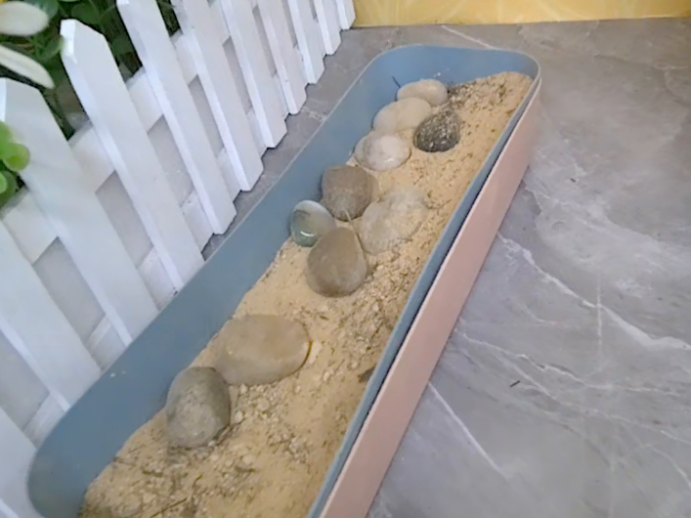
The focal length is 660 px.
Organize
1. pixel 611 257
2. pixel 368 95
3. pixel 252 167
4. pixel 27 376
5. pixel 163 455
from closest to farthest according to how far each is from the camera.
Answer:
1. pixel 163 455
2. pixel 27 376
3. pixel 611 257
4. pixel 368 95
5. pixel 252 167

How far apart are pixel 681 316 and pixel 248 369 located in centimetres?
16.4

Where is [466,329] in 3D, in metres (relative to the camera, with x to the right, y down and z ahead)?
(0.050, 0.027, 0.261)

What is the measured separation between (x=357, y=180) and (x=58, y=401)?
0.144 m

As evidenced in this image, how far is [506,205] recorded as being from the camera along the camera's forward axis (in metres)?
0.295

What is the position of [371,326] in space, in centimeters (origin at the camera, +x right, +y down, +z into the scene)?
(1.0, 2.2, 23.0)

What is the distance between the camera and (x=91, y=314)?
26.0 cm

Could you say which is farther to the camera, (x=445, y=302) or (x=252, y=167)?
(x=252, y=167)

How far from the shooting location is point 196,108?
0.321 meters

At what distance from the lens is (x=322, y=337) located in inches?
9.15

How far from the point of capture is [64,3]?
0.254 meters

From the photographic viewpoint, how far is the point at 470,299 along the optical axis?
0.895ft

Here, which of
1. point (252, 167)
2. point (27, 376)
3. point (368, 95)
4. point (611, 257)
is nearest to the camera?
point (27, 376)

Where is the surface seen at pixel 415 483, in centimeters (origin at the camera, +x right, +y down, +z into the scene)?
(2.5, 7.1, 21.8)

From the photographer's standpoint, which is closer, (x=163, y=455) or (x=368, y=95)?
(x=163, y=455)

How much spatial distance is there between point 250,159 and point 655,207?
207 millimetres

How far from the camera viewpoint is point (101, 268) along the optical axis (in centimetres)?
26.2

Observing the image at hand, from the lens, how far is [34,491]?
19.1 centimetres

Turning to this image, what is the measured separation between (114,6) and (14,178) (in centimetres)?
8.7

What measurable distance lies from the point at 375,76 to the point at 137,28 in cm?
11.8

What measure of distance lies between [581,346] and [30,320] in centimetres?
19.5

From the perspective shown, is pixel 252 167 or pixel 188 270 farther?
pixel 252 167

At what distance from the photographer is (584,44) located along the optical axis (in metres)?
0.409
